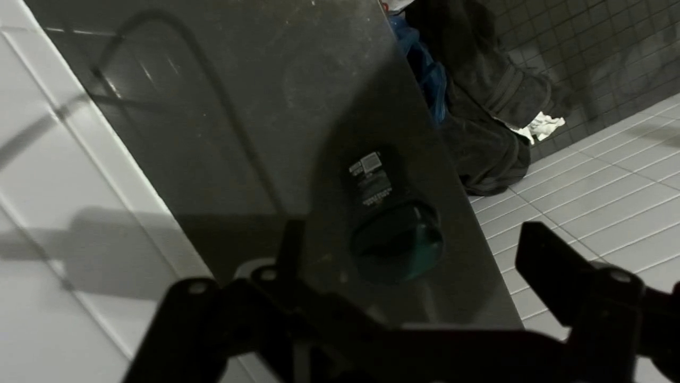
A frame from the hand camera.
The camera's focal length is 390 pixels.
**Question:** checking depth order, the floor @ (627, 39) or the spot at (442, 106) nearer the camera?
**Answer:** the spot at (442, 106)

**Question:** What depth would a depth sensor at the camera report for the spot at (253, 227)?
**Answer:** 31 cm

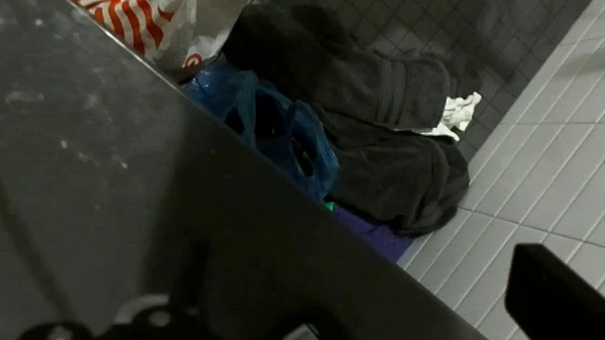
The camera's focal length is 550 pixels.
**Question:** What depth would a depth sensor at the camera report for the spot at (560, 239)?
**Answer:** 92 cm

